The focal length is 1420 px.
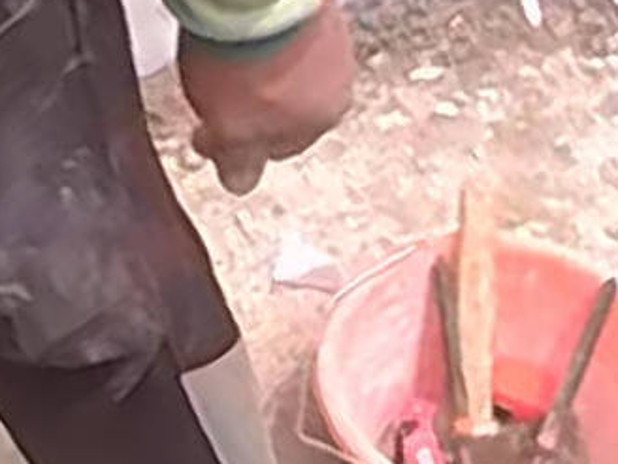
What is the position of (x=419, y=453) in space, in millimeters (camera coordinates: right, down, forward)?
(80, 161, 1030)

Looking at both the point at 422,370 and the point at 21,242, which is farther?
the point at 422,370

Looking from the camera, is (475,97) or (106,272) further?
(475,97)

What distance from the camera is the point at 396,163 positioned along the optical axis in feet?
4.23

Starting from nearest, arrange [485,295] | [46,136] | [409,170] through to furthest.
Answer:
[46,136], [485,295], [409,170]

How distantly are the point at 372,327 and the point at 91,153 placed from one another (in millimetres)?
468

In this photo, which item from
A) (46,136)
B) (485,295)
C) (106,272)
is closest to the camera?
(46,136)

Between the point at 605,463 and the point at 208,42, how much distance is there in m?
0.60

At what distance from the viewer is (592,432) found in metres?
1.06

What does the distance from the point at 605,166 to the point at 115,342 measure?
74.6cm

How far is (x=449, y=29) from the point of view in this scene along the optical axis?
1.39 m

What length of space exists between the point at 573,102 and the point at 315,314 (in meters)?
0.35

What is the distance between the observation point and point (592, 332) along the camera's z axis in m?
1.02

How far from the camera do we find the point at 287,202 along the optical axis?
1.28m

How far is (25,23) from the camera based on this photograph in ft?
1.76

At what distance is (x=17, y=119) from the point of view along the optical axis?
545 mm

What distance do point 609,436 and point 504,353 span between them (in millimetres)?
98

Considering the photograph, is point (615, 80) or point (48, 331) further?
point (615, 80)

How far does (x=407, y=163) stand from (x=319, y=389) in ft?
1.29

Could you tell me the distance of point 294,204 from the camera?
4.192ft

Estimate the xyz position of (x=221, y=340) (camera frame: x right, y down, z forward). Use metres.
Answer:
(-0.047, 0.059, 0.766)

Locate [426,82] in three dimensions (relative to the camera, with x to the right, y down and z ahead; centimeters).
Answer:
(11.2, -14.2, 135.2)

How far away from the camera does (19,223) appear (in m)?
0.58
